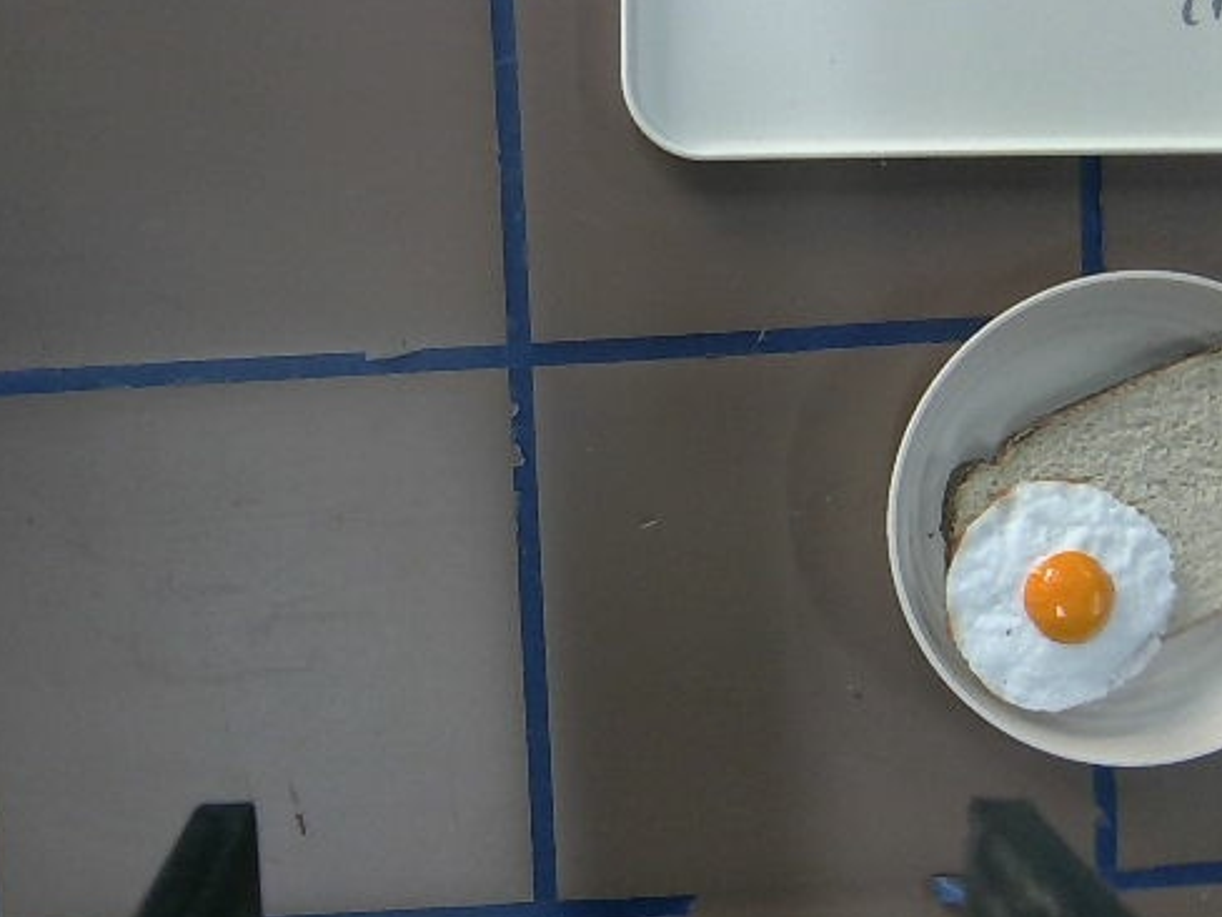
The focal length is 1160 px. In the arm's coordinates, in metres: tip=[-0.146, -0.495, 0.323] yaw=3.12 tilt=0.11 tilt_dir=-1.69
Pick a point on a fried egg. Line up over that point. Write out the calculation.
Fried egg: at (1060, 580)
Going straight down, the gripper lands at: (541, 548)
Gap right in the image: about 0.202 m
Gap up in the image: about -0.015 m
Image right, in the arm's axes = (cos(yaw), sin(yaw)) = (cos(3.12), sin(3.12)) = (-1.000, 0.022)
Image up, in the arm's axes = (-sin(yaw), cos(yaw)) = (-0.022, -1.000)
Move = gap right * image right + gap up * image up = 0.202 * (-1.000, 0.022) + (-0.015) * (-0.022, -1.000) = (-0.202, 0.019) m
New position = tip + move = (-0.146, -0.495) + (-0.202, 0.019) = (-0.348, -0.476) m
Length of the move = sqrt((-0.202)^2 + 0.019^2) = 0.203 m
Lined up to begin with (within 0.02 m)? 0.203 >= 0.02, so no
